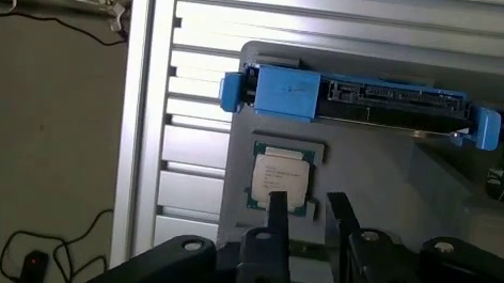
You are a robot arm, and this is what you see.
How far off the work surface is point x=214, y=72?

0.0 cm

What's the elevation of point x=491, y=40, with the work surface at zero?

0.0 cm

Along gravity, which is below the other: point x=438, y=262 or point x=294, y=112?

point x=294, y=112

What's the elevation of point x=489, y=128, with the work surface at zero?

16.7 cm

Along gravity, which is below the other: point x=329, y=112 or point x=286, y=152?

point x=286, y=152

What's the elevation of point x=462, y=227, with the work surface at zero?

14.0 cm

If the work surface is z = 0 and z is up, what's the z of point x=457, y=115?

15.7 cm

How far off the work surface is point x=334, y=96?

15.6 cm

